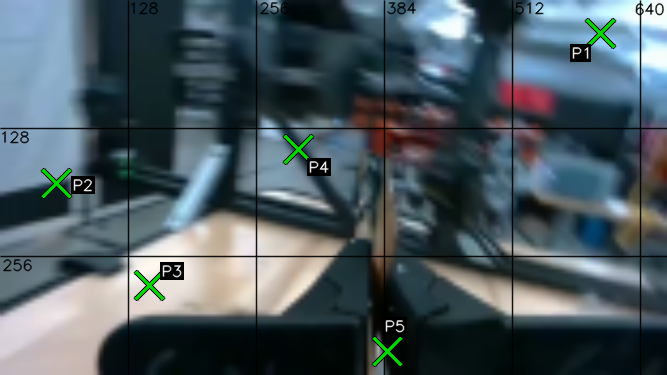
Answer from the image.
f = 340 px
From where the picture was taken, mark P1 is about 2.52 m away.
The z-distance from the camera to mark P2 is 2.02 m.
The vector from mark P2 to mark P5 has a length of 2.58 m.
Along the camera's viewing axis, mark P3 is 0.33 m out.
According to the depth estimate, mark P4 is 0.50 m from the camera.
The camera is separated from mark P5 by 0.08 m.
